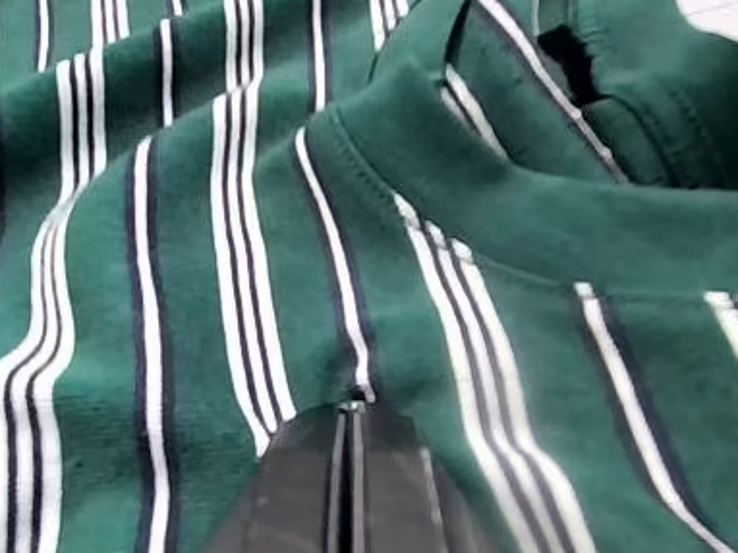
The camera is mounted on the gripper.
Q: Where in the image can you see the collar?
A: (626, 225)
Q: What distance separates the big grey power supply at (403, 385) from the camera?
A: This photo doesn't show any big grey power supply.
